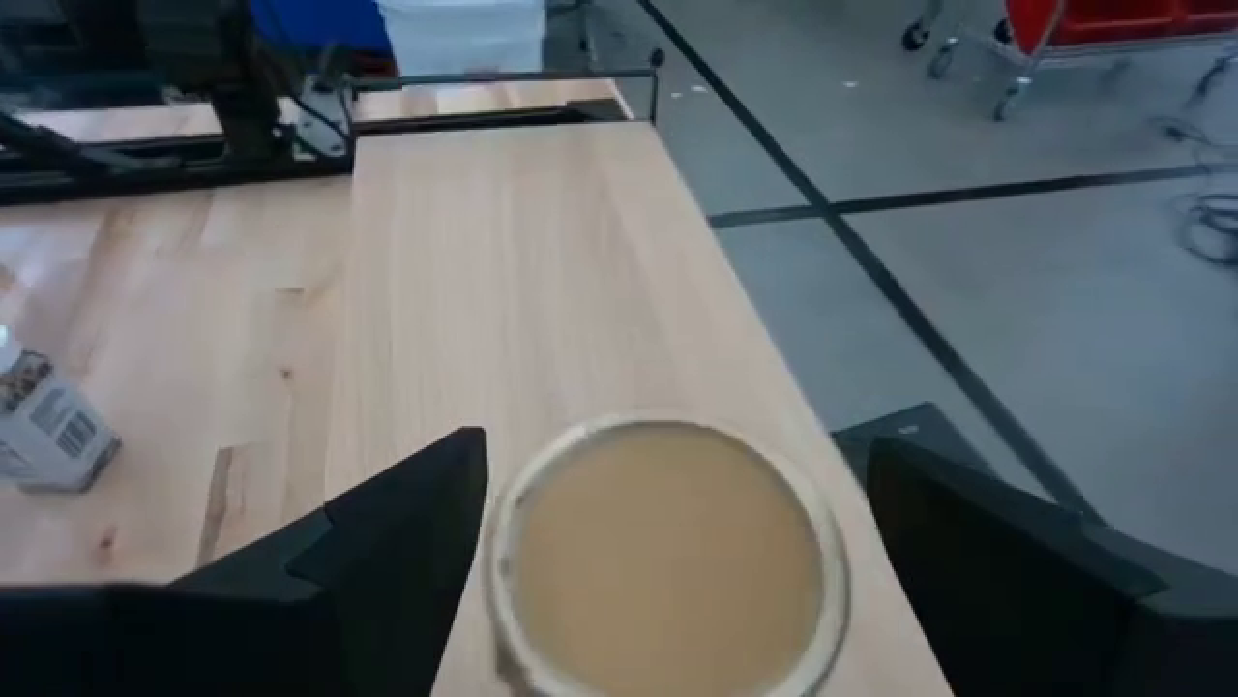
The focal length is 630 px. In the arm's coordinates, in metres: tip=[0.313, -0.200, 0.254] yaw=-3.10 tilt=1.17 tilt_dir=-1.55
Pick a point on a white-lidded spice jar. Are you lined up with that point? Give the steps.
White-lidded spice jar: at (58, 438)
Going straight down, the gripper lands at: (635, 688)
Gap right in the image: about -0.324 m
Gap up in the image: about 0.158 m
Image right, in the arm's axes = (cos(yaw), sin(yaw)) = (cos(-3.10), sin(-3.10)) = (-0.999, -0.042)
Image up, in the arm's axes = (-sin(yaw), cos(yaw)) = (0.042, -0.999)
Move = gap right * image right + gap up * image up = -0.324 * (-0.999, -0.042) + 0.158 * (0.042, -0.999) = (0.330, -0.144) m
Target = tip + move = (0.313, -0.200) + (0.330, -0.144) = (0.643, -0.344) m
Distance to move = sqrt(0.330^2 + (-0.144)^2) = 0.360 m
Lined up (within 0.02 m)? 0.360 >= 0.02, so no
